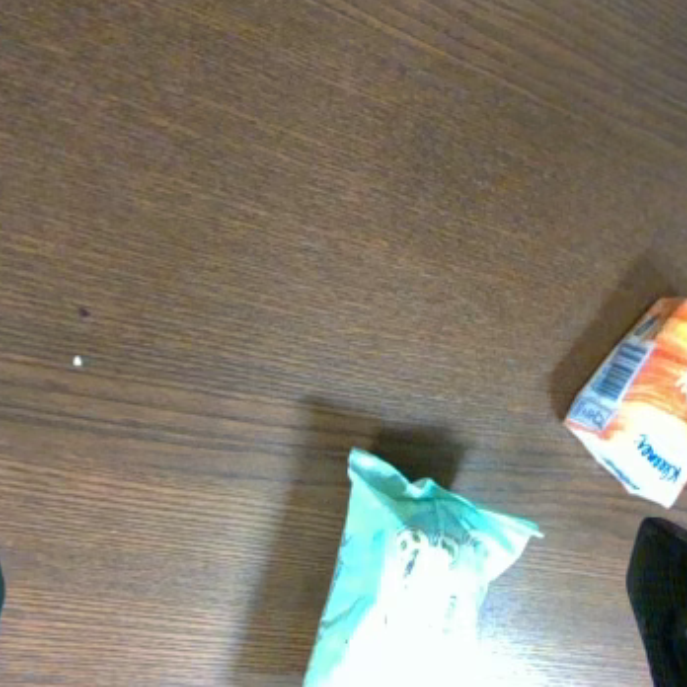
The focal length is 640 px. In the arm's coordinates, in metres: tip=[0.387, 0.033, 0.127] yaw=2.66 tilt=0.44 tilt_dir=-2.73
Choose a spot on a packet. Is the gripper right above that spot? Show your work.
Packet: pixel (680, 374)
Where the gripper would land: (204, 384)
Offset right in the picture ≈ 0.190 m
Offset up in the picture ≈ 0.000 m
Picture right, in the arm's axes = (cos(yaw), sin(yaw)) = (cos(2.66), sin(2.66)) = (-0.886, 0.463)
Picture up, in the arm's axes = (-sin(yaw), cos(yaw)) = (-0.463, -0.886)
Move = offset right · picture right + offset up · picture up = 0.190 · (-0.886, 0.463) + 0.000 · (-0.463, -0.886) = (-0.168, 0.088) m
New position = tip + move = (0.387, 0.033) + (-0.168, 0.088) = (0.219, 0.121) m
Length of the move = √((-0.168)² + 0.088²) = 0.190 m
Lined up (within 0.02 m)? 0.190 ≥ 0.02, so no
